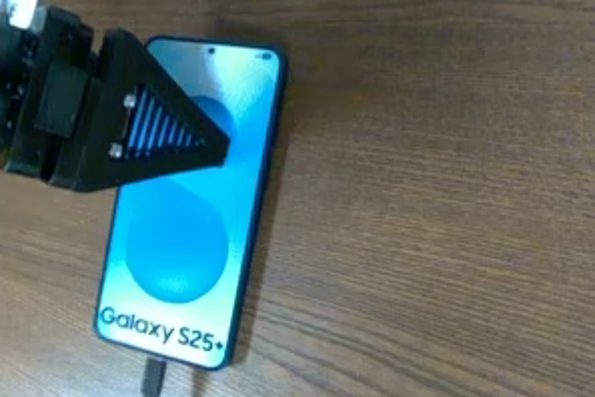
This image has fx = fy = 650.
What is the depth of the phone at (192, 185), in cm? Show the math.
True size ≈ 16.1 cm
Edge pixels: (160, 356), (219, 42)
Apparent size = √((219 - 160)² + (356 - 42)²) = 319 px
Distance from the camera = focal length · true size / apparent size = 650 · 16.1 / 319 = 32.8 cm
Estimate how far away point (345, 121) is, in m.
0.294
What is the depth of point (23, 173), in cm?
25.7
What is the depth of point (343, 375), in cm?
28.0
